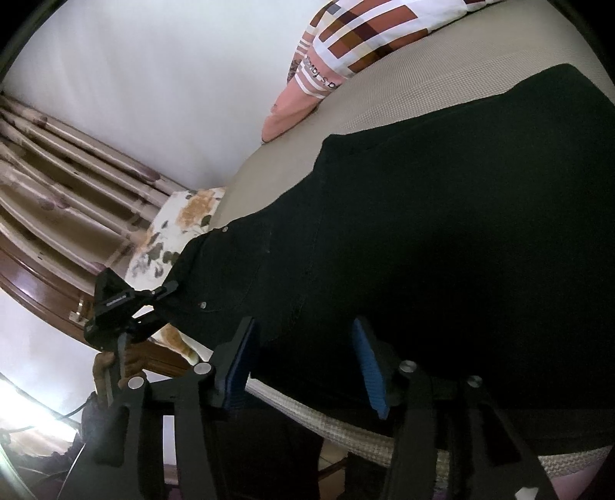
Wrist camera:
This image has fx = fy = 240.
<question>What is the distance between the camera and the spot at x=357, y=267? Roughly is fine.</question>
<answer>I'd say 6 inches.</answer>
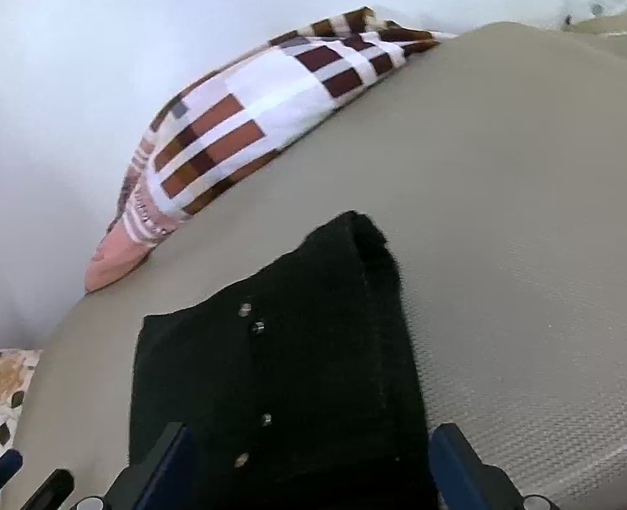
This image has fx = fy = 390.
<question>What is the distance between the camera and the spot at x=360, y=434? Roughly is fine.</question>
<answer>I'd say 6 inches.</answer>
